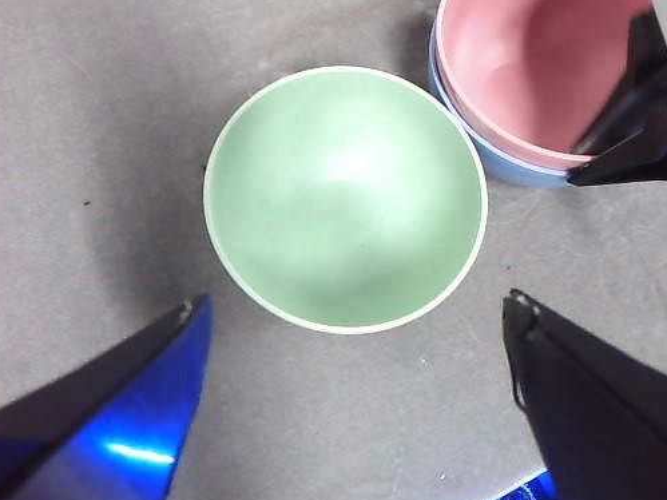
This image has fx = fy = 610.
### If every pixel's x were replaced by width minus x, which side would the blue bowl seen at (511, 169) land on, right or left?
left

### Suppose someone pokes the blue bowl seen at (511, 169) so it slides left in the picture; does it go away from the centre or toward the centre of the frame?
toward the centre

